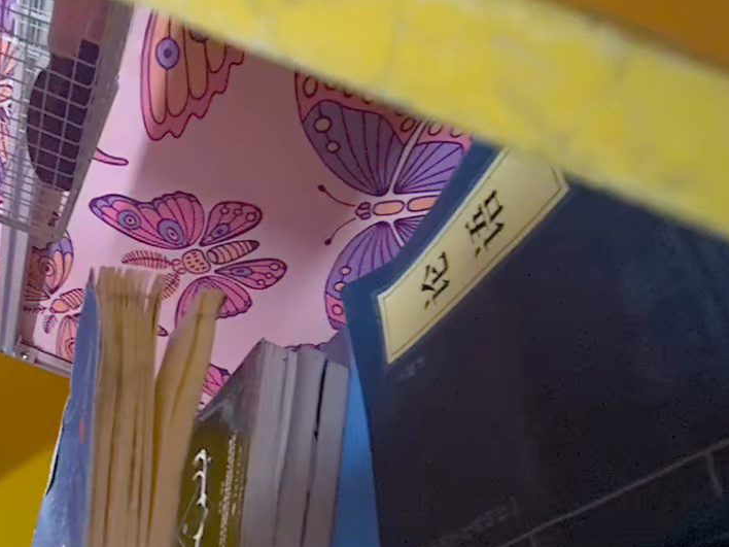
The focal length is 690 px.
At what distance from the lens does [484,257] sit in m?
0.248

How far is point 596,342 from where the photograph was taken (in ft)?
0.654

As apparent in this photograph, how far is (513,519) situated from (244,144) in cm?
44.4

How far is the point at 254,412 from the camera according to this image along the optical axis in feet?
1.170

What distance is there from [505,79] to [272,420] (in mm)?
311

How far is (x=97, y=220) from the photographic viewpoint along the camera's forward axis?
0.674 meters

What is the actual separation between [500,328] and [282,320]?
0.564 meters

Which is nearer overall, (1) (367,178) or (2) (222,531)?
(2) (222,531)

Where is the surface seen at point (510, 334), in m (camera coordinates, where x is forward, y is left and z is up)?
(0.226, -0.038, -0.017)

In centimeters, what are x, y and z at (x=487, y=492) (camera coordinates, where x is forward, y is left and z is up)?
(21.6, -3.1, -5.8)

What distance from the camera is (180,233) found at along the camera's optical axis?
0.682m

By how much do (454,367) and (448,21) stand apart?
19.3cm

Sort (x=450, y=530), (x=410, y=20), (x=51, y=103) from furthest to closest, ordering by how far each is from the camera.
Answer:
1. (x=51, y=103)
2. (x=450, y=530)
3. (x=410, y=20)

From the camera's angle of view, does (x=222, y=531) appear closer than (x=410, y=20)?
No

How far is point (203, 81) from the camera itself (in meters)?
0.549

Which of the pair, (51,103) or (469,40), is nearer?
(469,40)

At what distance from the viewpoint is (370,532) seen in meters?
0.318

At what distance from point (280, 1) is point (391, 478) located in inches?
8.60

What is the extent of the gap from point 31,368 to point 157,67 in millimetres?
247

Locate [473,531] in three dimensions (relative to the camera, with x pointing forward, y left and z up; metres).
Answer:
(0.217, -0.028, -0.069)

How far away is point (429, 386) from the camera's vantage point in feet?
0.835

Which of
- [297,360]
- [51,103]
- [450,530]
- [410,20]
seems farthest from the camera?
[297,360]

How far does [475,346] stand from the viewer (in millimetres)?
239
